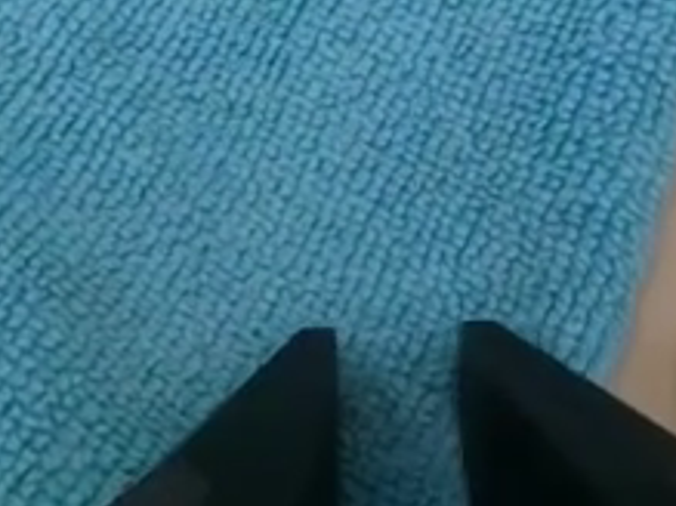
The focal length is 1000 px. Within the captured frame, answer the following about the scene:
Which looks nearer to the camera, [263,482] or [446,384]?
[263,482]

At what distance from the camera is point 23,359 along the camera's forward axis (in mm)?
116

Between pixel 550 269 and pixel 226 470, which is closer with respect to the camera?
pixel 226 470

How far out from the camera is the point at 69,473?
0.369 ft

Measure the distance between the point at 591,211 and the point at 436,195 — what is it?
0.018 metres

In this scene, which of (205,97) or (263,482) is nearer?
(263,482)

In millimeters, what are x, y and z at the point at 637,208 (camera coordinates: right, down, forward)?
(34, -5, 116)

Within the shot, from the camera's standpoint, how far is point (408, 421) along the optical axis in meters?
0.113

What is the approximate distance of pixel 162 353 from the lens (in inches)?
4.58

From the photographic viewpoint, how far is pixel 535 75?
121 millimetres

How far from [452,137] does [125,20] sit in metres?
0.045

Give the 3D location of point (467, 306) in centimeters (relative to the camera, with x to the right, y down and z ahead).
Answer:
(1.5, 0.6, 11.6)

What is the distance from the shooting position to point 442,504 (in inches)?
4.35

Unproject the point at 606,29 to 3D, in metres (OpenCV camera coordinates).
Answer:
(0.033, -0.027, 0.122)

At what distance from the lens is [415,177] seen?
120mm

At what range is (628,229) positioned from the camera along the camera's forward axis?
116 millimetres

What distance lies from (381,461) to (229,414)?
34 mm

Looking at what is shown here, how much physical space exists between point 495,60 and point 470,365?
0.139ft

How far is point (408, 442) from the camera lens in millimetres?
112

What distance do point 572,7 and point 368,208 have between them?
0.117 ft

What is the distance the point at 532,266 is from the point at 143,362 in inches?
1.82
